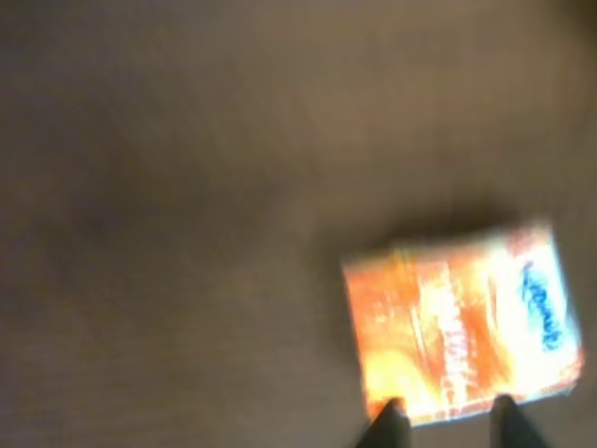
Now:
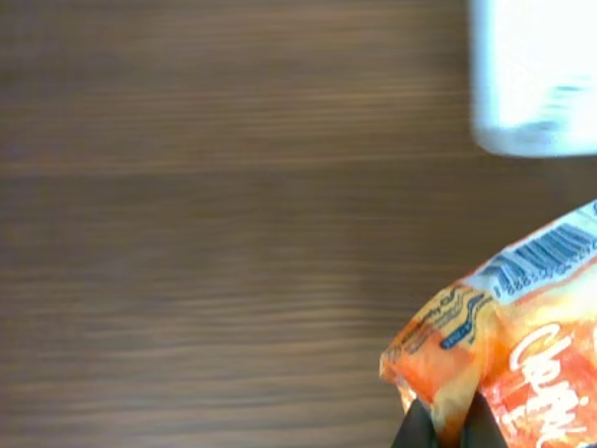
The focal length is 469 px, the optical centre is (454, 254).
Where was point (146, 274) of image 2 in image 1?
[325, 242]
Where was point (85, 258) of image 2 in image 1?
[264, 238]
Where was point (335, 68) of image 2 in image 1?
[467, 21]
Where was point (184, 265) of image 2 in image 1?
[360, 228]
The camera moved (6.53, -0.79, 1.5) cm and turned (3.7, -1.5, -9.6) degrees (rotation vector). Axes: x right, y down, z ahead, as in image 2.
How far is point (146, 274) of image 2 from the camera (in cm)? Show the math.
Same point in image 1: (325, 242)
Lens distortion: small
With the camera's turn undone = (325, 242) rotated by (-3.7, 1.5, 9.6) degrees = (339, 252)
Shift in x = 339 - 146 = 193 px
Pixels from centre = 339 - 454 = -115 px
Depth = (focal length * move right - pixels from centre * move ahead) / shift = (469 * 6.53 - (-115) * 1.5) / 193 = (3062.57 - (-172.5)) / 193 = 3235.07 / 193 = 16.8 cm
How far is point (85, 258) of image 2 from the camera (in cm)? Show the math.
Same point in image 1: (264, 238)
Lens distortion: small
With the camera's turn undone = (264, 238) rotated by (-3.7, 1.5, 9.6) degrees = (281, 238)
Shift in x = 281 - 85 = 196 px
Pixels from centre = 281 - 454 = -173 px
Depth = (focal length * move right - pixels from centre * move ahead) / shift = (469 * 6.53 - (-173) * 1.5) / 196 = (3062.57 - (-259.5)) / 196 = 3322.07 / 196 = 16.9 cm
